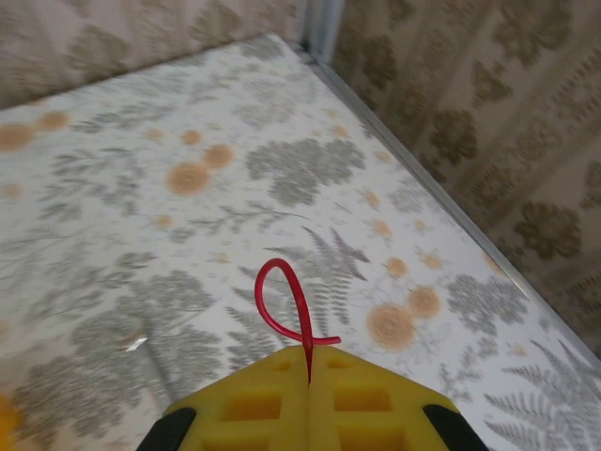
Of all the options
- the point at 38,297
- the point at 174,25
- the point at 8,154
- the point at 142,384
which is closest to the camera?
the point at 142,384

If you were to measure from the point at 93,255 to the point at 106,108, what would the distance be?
0.178 m

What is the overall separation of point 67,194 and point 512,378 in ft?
1.407

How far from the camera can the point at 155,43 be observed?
0.429 metres

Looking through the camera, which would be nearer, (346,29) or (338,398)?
(338,398)

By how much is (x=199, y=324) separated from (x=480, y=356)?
0.785 feet

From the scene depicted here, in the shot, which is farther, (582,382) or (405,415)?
(582,382)

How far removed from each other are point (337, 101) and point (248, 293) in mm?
267

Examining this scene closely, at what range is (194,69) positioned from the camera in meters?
0.447

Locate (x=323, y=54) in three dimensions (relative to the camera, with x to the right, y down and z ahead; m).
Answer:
(0.030, -0.253, 0.543)

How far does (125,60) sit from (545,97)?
0.440 m

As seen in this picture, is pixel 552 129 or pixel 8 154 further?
pixel 8 154

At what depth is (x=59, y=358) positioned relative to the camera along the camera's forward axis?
10.63 inches

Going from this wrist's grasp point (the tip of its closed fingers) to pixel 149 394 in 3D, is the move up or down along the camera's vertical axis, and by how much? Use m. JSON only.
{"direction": "down", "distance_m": 0.088}

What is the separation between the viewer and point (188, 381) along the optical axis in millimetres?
274

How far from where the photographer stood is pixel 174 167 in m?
0.370

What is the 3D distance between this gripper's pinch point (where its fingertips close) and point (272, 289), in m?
0.229

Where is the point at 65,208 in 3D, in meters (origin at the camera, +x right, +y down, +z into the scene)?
(-0.217, -0.016, 0.332)

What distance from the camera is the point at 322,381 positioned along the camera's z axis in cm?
7.2

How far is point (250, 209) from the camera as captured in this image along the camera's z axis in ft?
1.172

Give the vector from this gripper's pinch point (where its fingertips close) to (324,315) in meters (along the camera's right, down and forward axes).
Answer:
(0.017, 0.041, 0.220)

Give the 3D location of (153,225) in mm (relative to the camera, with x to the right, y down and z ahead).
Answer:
(-137, 0, 335)

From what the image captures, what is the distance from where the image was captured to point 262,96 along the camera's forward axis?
43.9 centimetres

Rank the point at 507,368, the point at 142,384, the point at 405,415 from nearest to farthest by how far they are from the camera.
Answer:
the point at 405,415 < the point at 142,384 < the point at 507,368

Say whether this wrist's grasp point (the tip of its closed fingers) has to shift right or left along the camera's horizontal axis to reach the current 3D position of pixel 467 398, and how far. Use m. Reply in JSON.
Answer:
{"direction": "right", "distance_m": 0.131}

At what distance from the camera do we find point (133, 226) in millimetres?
332

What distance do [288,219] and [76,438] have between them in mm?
234
